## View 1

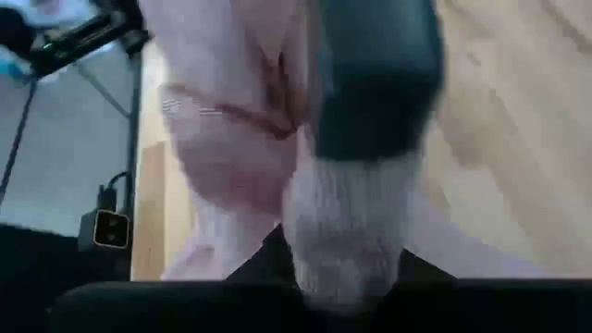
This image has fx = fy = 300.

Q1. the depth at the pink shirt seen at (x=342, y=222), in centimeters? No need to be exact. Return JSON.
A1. {"answer_cm": 6}

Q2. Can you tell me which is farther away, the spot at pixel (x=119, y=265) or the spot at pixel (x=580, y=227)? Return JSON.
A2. {"answer": "spot at pixel (x=119, y=265)"}

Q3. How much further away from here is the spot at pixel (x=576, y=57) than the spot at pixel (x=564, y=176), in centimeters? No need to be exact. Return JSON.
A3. {"answer_cm": 4}

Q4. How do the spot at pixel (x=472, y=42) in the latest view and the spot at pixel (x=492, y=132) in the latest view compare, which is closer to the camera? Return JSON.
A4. {"answer": "spot at pixel (x=492, y=132) in the latest view"}

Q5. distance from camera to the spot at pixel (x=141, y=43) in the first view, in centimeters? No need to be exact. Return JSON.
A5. {"answer_cm": 54}

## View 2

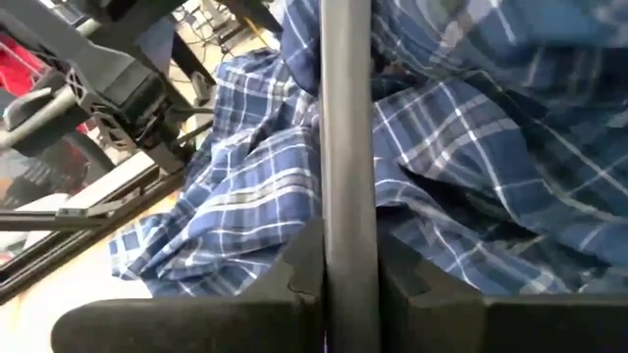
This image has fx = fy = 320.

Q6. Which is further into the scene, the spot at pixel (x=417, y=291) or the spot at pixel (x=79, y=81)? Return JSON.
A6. {"answer": "spot at pixel (x=79, y=81)"}

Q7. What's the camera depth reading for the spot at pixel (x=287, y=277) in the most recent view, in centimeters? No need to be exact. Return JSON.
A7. {"answer_cm": 6}

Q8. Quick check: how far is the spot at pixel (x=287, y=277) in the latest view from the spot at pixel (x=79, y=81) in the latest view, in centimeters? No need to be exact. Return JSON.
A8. {"answer_cm": 39}

